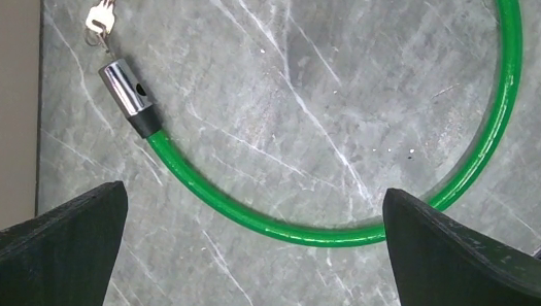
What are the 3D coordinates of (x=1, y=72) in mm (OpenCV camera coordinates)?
(-177, -53, 290)

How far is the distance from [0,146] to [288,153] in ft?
0.67

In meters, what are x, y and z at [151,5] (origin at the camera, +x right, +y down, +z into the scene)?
(-0.084, -0.105, 0.313)

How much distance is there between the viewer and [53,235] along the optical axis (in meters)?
0.10

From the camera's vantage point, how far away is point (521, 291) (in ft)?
0.23

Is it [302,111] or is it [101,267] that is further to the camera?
[302,111]

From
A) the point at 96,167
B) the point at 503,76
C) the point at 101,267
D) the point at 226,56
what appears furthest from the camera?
the point at 96,167

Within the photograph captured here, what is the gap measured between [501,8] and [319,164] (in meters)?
0.15

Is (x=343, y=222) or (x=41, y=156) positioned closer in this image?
(x=343, y=222)

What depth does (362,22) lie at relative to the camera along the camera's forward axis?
292 millimetres

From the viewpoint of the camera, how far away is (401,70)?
0.976ft

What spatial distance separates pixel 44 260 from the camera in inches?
3.82

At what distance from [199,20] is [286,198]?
0.15 meters

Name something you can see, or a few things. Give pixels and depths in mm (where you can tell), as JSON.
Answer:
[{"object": "key", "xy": [104, 8], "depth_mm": 319}, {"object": "green cable lock", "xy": [509, 68]}]

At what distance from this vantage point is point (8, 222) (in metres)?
0.34

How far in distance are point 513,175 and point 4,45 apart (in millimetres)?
354

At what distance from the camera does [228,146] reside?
33.8 centimetres

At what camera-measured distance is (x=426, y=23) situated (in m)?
0.28
